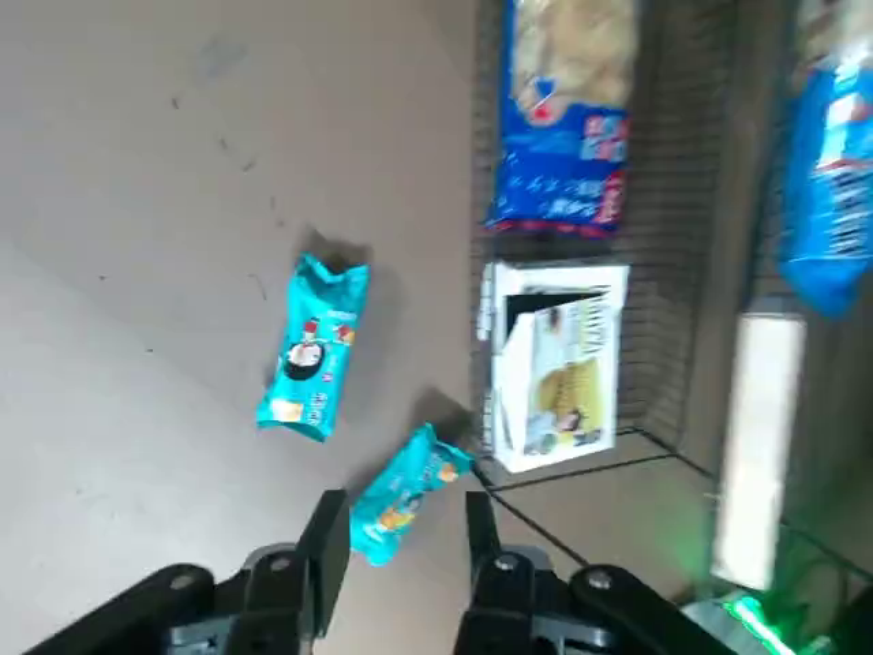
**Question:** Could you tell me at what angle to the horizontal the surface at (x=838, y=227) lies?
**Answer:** About 31°.

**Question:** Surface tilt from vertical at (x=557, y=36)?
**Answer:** About 84°.

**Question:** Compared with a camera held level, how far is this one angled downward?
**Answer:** About 68°.

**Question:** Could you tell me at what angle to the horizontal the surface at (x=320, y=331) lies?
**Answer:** About 1°.

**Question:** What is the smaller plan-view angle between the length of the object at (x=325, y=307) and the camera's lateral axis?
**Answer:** About 74°.

